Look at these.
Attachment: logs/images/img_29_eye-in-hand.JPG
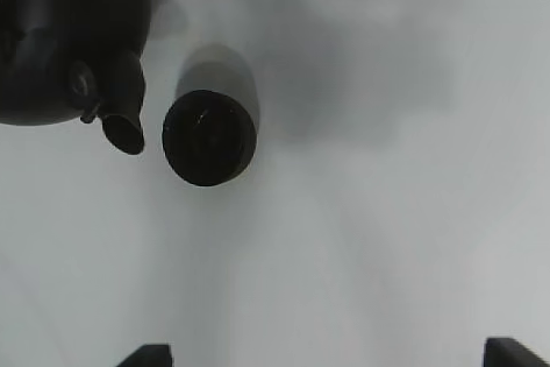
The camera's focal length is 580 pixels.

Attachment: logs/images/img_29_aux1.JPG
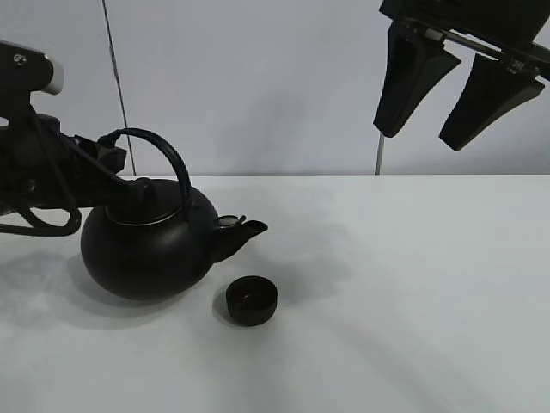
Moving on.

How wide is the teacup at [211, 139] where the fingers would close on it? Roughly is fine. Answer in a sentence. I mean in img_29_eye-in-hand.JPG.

The estimated width of the teacup at [211, 139] is 5 cm.

